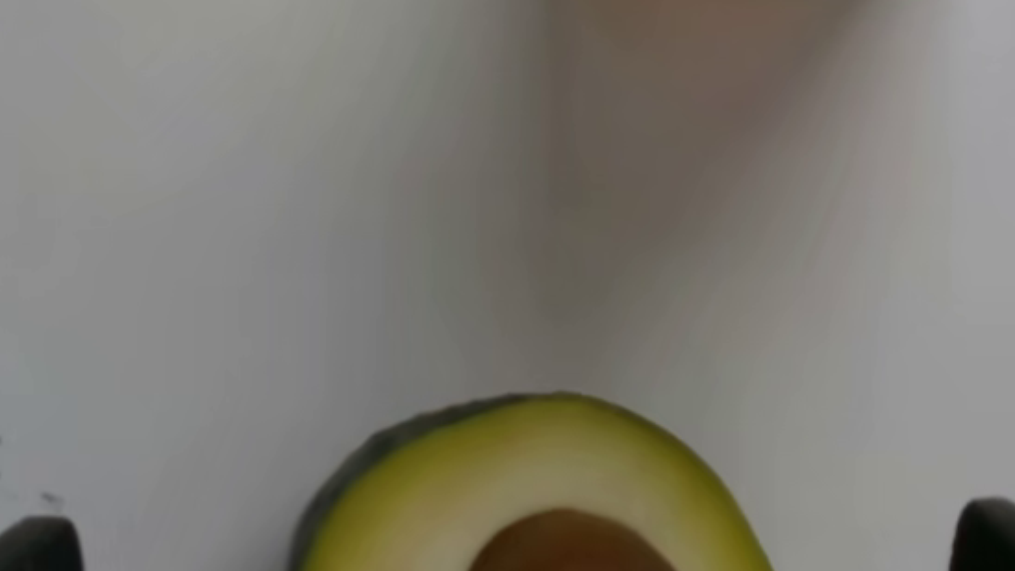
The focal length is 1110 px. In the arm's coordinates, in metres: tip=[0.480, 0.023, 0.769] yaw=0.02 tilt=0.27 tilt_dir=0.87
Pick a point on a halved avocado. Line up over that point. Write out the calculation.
Halved avocado: at (549, 545)
Spot straight below the gripper: (517, 511)
Error right in the image ≈ 0.004 m
Error up in the image ≈ -0.003 m
Image right, in the arm's axes = (cos(yaw), sin(yaw)) = (cos(0.02), sin(0.02)) = (1.000, 0.020)
Image up, in the arm's axes = (-sin(yaw), cos(yaw)) = (-0.020, 1.000)
Move = error right * image right + error up * image up = 0.004 * (1.000, 0.020) + (-0.003) * (-0.020, 1.000) = (0.004, -0.003) m
Target = tip + move = (0.480, 0.023) + (0.004, -0.003) = (0.484, 0.020) m
Distance to move = sqrt(0.004^2 + (-0.003)^2) = 0.005 m
Lined up before the move (within 0.02 m)? 0.005 < 0.02, so yes
